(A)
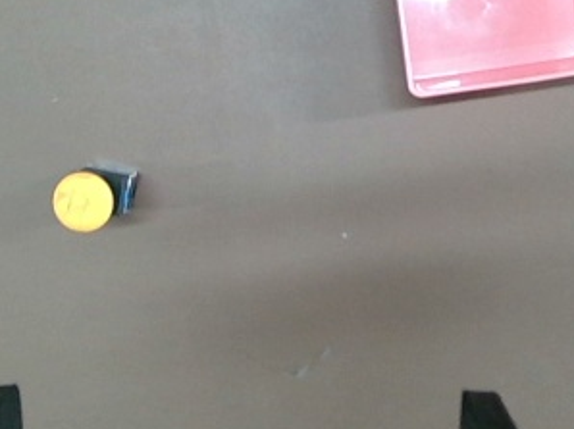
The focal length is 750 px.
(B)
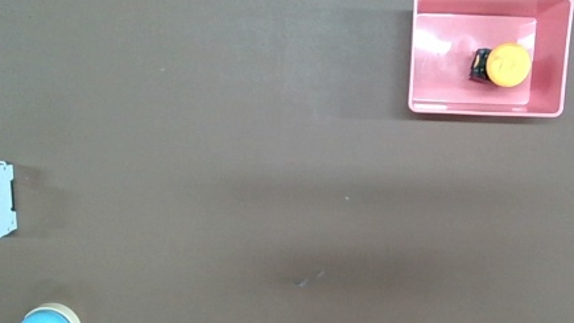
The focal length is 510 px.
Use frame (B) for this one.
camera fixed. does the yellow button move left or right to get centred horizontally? left
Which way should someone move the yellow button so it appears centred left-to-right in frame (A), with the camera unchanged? right
